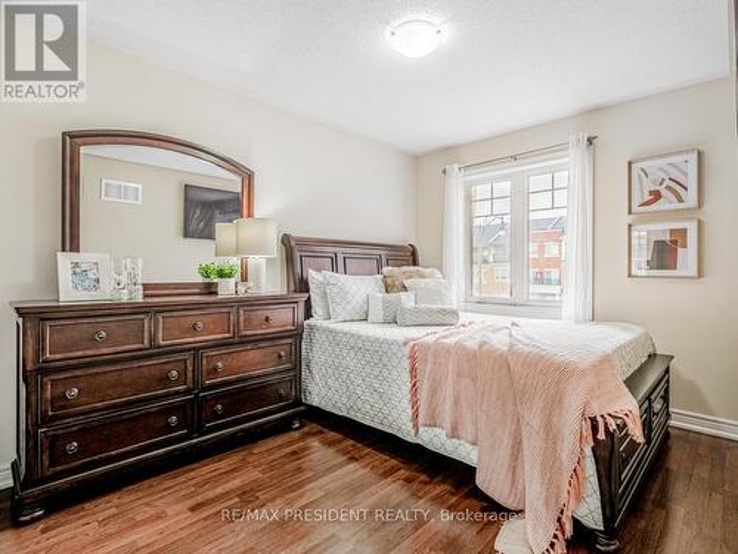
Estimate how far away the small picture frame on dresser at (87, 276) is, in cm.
218.8
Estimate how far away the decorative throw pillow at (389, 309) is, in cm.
309.2
